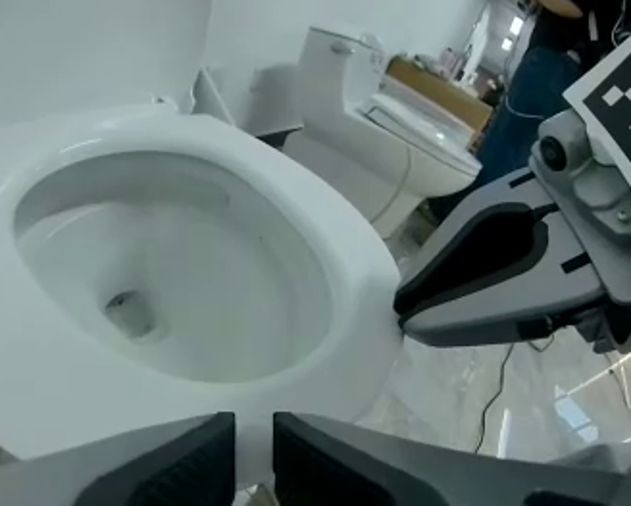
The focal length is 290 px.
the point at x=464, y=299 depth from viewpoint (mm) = 138
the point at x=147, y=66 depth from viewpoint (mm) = 319
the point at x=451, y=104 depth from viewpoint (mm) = 2034
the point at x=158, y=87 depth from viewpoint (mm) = 345
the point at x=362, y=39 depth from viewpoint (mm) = 907
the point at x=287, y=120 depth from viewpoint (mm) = 1454
